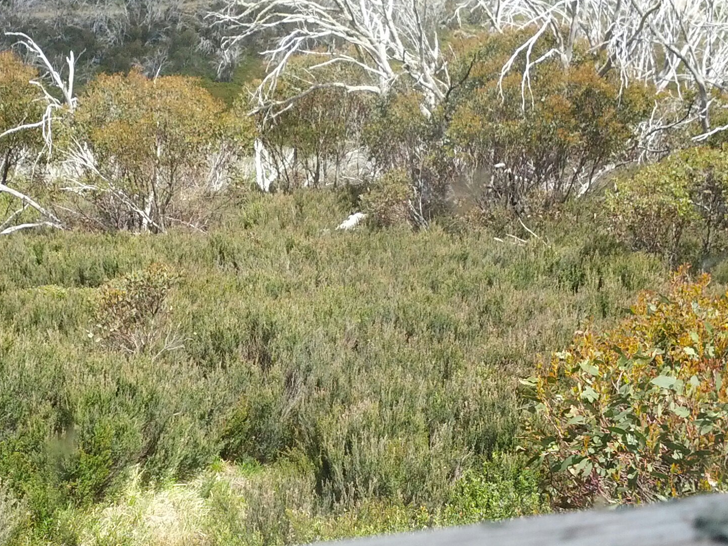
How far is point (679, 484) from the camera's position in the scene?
3.85 m

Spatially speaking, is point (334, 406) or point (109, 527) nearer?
point (109, 527)

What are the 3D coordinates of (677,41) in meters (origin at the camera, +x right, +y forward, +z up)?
(5.93, 17.60, 4.43)

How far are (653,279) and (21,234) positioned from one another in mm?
7779

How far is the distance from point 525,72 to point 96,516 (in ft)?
23.7

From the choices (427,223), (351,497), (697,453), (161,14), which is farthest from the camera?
(161,14)

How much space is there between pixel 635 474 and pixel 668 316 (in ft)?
3.59

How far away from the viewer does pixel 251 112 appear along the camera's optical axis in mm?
13606

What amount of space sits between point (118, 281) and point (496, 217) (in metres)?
5.38

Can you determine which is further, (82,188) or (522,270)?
(82,188)

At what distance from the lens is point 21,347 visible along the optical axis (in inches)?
236

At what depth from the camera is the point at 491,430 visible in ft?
16.9

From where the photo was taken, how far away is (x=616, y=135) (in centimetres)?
1087

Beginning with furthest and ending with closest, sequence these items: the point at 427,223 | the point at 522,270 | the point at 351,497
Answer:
1. the point at 427,223
2. the point at 522,270
3. the point at 351,497

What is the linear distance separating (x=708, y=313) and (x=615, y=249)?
4.92m

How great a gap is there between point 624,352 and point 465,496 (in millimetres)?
1023

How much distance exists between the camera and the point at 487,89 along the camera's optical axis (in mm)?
11292

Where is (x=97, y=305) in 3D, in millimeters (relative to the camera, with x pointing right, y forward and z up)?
(-2173, 7071, -272)

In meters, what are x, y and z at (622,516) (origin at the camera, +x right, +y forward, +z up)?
(0.21, 0.78, -0.20)

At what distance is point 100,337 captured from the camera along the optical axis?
267 inches

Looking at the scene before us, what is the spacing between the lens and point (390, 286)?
324 inches

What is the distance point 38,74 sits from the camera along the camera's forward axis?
53.5 ft

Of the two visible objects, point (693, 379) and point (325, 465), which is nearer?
point (693, 379)
